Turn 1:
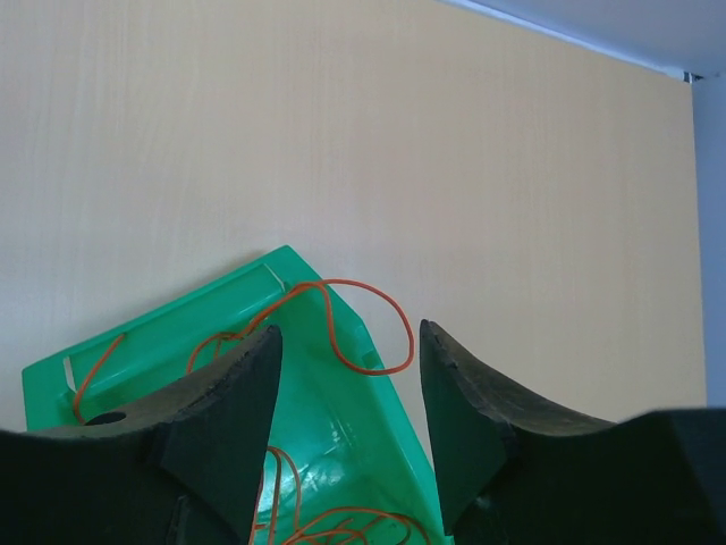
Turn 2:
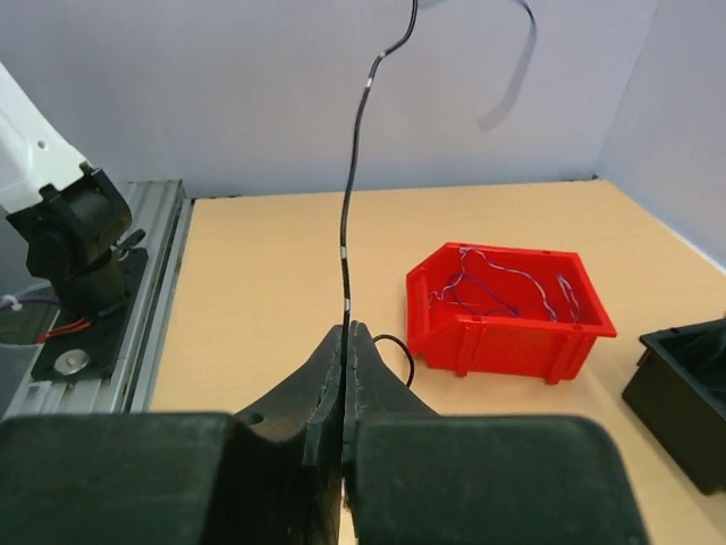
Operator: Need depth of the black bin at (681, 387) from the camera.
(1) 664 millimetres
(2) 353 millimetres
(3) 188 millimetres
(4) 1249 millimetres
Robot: 2
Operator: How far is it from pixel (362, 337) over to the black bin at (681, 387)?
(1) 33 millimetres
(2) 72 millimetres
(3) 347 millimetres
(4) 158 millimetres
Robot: 3
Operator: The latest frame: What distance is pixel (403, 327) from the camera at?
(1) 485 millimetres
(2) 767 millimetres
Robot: 1
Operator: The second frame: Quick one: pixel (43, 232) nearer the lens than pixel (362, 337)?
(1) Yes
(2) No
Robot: 2
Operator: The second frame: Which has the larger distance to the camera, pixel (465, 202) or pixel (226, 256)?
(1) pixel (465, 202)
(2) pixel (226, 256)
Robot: 1
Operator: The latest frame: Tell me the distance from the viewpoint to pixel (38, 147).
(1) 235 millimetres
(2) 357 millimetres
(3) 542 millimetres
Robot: 2
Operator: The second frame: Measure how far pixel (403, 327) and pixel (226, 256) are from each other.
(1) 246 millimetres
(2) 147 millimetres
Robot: 1
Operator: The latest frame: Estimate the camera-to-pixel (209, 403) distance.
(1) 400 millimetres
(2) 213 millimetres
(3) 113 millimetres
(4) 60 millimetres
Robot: 1
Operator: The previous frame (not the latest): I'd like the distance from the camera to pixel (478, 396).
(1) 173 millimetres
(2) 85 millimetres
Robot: 2
